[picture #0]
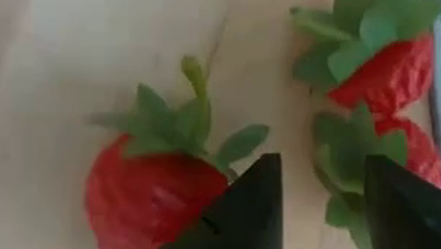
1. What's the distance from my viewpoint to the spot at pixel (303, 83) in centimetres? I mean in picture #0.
13.3
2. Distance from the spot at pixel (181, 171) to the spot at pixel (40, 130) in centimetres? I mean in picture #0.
3.8
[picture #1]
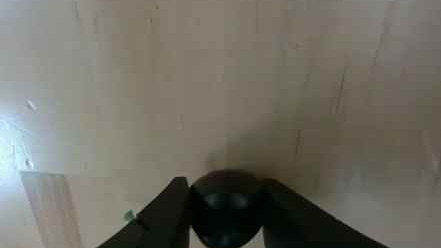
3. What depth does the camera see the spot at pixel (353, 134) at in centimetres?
10.5
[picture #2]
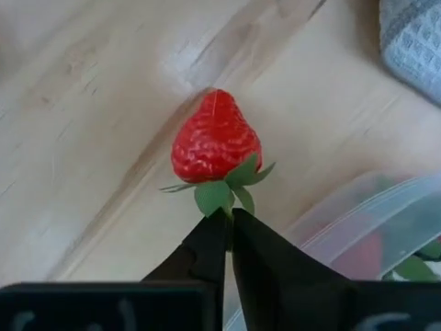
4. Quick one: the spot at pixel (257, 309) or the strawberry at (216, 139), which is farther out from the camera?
strawberry at (216, 139)
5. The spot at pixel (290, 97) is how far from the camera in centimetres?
12.9
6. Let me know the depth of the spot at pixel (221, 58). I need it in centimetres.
11.5
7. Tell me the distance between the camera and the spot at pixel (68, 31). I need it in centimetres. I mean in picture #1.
10.1
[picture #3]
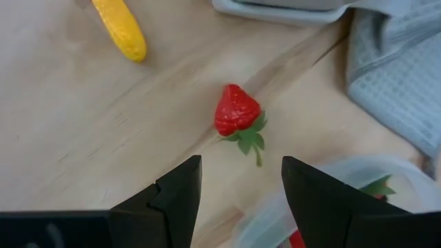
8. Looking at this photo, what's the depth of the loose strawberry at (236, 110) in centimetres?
13.8
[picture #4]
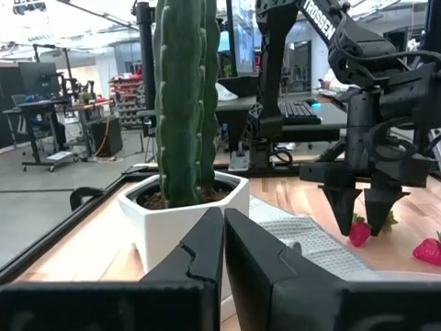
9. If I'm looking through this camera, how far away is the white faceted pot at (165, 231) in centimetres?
29.0
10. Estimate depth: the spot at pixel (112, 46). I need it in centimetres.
513.6
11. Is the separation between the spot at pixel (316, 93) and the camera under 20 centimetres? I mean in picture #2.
yes
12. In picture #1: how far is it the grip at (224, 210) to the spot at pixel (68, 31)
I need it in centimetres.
7.5
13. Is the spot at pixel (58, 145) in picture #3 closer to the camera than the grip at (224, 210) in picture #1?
no
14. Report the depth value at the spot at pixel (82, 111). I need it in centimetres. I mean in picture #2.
10.6
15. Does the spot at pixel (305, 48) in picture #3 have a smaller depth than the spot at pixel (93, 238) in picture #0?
no
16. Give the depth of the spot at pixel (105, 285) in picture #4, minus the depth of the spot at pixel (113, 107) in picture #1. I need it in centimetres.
-7.6
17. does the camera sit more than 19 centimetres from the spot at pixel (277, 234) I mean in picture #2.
no
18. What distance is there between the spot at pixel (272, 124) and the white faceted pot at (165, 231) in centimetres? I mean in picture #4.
48.9
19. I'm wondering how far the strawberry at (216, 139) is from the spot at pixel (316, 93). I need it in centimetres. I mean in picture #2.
5.3
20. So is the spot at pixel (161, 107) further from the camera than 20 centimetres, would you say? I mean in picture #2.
no
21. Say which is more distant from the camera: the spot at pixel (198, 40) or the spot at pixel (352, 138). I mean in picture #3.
spot at pixel (352, 138)
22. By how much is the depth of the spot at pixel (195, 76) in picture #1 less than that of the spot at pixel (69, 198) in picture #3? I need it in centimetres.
6.0
